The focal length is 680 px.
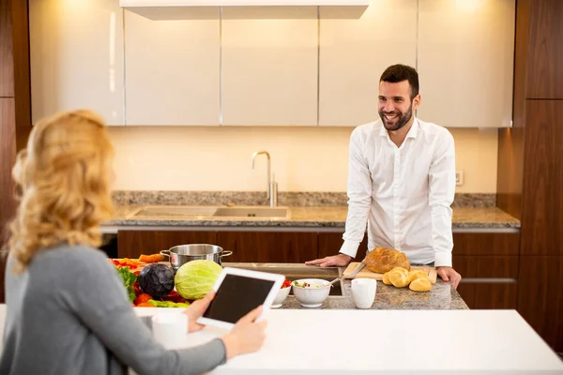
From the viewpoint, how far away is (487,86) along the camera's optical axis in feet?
13.2

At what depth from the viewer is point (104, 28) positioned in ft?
13.4

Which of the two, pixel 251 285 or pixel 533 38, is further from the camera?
pixel 533 38

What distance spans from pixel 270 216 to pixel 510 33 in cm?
182

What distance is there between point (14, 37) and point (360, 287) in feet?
9.15

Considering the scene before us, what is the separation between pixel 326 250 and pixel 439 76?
123cm

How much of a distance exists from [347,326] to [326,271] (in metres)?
0.87

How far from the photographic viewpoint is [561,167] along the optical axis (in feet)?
12.8

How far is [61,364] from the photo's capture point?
1.32 metres

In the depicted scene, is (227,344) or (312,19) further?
(312,19)

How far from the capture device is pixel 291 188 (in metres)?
4.50

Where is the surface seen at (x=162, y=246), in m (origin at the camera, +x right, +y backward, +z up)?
(-0.68, -3.89, -0.33)

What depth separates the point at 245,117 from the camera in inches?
162

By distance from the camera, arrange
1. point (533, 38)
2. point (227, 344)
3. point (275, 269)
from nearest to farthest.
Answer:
point (227, 344)
point (275, 269)
point (533, 38)

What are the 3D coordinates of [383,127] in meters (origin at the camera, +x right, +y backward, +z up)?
(0.47, -3.14, 0.28)

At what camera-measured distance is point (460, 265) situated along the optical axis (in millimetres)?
3867

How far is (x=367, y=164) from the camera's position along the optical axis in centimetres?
316

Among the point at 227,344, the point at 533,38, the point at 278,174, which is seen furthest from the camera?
the point at 278,174

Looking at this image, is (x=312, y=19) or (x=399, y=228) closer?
(x=399, y=228)

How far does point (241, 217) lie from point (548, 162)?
178 centimetres

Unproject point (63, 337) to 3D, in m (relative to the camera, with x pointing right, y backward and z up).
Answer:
(-0.42, -1.31, -0.29)

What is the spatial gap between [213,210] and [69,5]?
1.52 metres

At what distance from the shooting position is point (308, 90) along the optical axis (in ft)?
13.3
